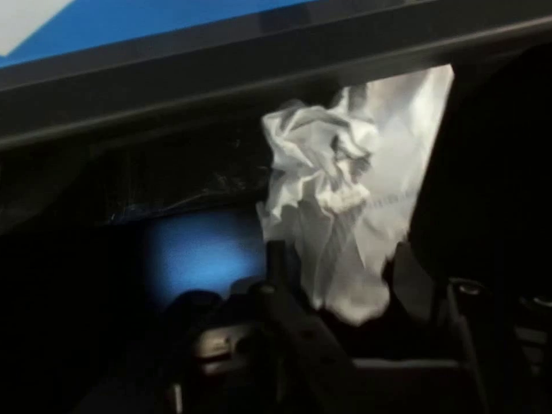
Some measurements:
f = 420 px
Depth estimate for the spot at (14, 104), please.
0.131 metres
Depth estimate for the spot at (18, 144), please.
0.135 metres
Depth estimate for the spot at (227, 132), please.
0.532 metres
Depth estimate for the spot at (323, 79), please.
0.134 metres
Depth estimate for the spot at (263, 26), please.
0.130 metres
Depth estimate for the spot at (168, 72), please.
0.131 metres
